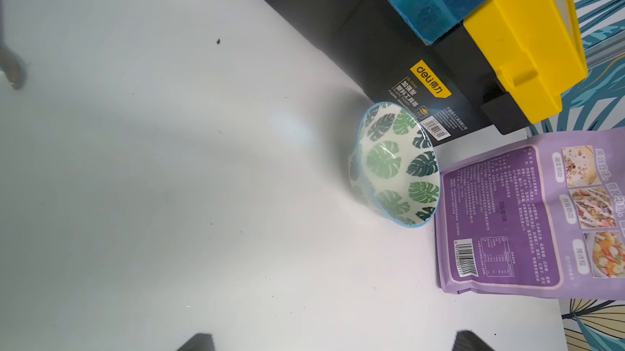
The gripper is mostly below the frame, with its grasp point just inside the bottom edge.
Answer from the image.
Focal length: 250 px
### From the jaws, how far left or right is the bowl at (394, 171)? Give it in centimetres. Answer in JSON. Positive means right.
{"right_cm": 7.6}

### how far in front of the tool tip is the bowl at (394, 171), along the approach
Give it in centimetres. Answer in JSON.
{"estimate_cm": 22.8}

